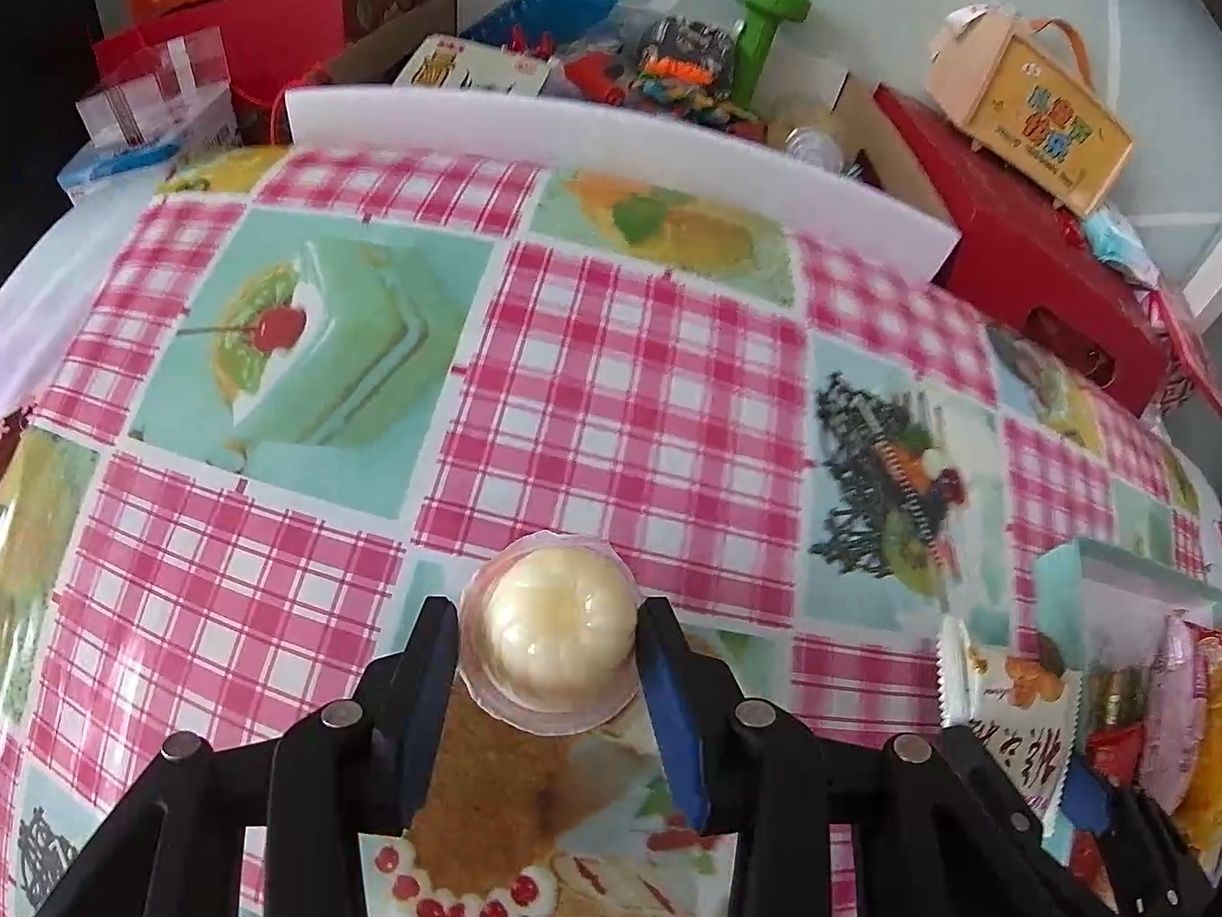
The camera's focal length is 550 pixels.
The breadth of the round pale pastry is about 3.0 centimetres.
For the round pale pastry versus the blue bottle, the deeper object is the blue bottle.
